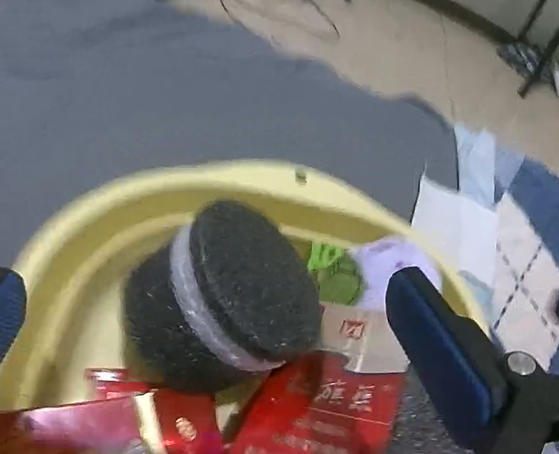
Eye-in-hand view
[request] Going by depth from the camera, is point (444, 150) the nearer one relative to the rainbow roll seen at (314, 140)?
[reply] Not in this picture.
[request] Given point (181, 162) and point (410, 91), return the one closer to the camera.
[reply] point (181, 162)
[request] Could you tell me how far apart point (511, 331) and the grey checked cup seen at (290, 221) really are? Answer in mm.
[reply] Grey checked cup not visible.
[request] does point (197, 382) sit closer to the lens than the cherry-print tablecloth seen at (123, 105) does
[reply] No cherry-print tablecloth in view.
